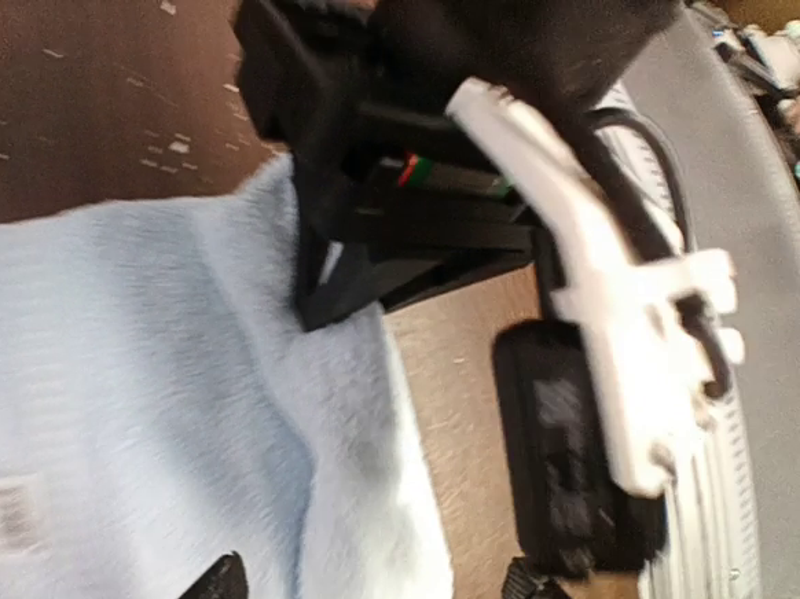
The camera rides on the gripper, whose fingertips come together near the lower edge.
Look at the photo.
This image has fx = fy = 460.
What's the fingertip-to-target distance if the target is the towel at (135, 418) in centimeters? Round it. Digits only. 11
